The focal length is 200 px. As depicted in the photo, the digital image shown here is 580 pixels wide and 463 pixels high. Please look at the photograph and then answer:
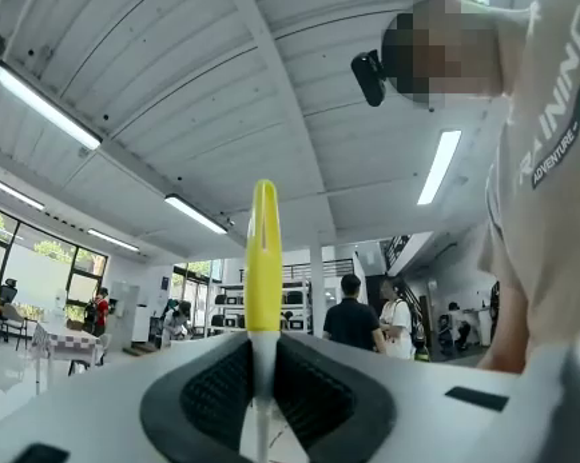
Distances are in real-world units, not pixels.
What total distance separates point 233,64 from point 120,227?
3.749 meters

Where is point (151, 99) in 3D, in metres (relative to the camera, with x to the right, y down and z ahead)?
(-1.206, -1.216, 1.363)

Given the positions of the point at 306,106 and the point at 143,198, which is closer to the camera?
the point at 306,106

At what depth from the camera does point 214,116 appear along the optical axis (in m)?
1.669

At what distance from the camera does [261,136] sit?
77.17 inches

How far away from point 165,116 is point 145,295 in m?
5.062

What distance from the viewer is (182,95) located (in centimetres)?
140.9

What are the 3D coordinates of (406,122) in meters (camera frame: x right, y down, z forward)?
(1.232, -1.116, 1.831)

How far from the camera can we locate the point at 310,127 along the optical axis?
1.890 meters

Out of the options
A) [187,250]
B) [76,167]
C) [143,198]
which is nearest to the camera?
[76,167]

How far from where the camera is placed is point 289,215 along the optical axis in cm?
344.9

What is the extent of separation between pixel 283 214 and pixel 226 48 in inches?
99.84

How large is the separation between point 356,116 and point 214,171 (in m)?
1.726

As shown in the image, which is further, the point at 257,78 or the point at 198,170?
the point at 198,170

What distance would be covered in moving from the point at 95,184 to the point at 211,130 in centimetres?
219.6

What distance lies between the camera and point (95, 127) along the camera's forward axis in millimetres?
1420

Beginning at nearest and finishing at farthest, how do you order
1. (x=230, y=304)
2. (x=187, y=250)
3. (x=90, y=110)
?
1. (x=90, y=110)
2. (x=230, y=304)
3. (x=187, y=250)

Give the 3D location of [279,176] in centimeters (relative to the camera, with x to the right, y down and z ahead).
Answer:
(-12.1, -71.2, 256.1)

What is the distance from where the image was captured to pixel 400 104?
1.651 metres

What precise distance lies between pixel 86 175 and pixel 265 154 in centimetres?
262.7

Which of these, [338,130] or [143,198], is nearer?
[338,130]

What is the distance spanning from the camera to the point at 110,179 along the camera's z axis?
214.4cm

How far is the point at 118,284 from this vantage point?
4109 mm
